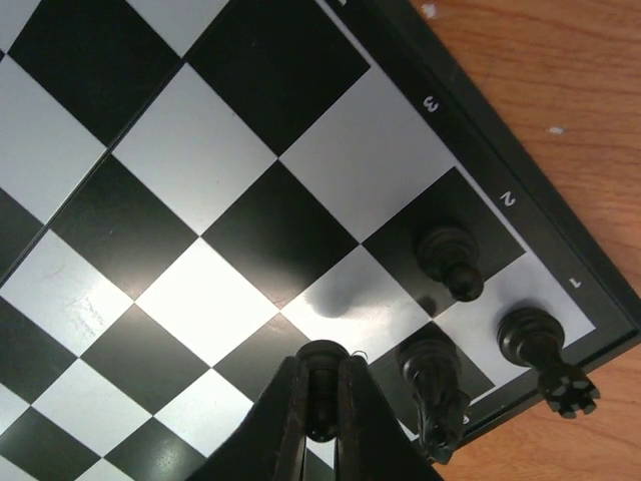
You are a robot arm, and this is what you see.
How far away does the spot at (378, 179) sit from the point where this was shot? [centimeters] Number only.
10.1

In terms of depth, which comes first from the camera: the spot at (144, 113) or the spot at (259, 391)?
spot at (144, 113)

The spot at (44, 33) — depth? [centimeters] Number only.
9.4

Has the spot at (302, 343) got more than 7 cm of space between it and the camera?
Yes

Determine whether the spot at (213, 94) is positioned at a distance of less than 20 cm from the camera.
Yes

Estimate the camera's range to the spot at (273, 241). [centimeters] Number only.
10.9

